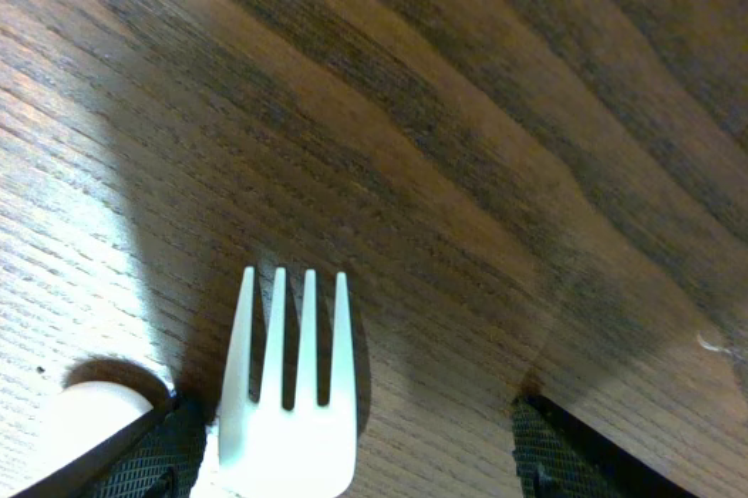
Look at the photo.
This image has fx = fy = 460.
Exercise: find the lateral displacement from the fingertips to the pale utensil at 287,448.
About 1 cm left, I think.

